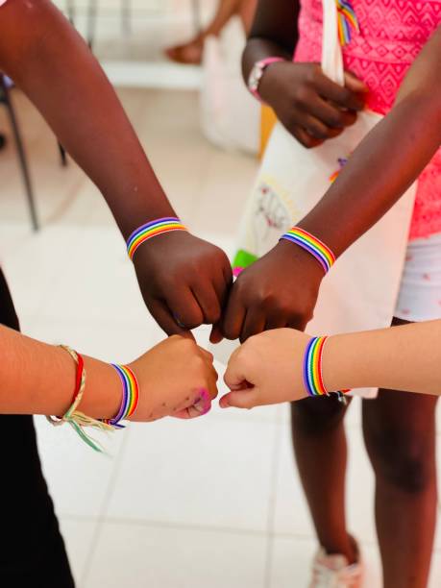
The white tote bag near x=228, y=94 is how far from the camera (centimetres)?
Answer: It's about 287.5 cm away.
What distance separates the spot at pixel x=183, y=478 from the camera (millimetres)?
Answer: About 1878 mm from the camera.
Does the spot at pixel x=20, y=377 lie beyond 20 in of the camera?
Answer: Yes
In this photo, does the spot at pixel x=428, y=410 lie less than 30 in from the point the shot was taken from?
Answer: No
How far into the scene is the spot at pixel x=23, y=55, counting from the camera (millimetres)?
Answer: It's about 1342 mm away.
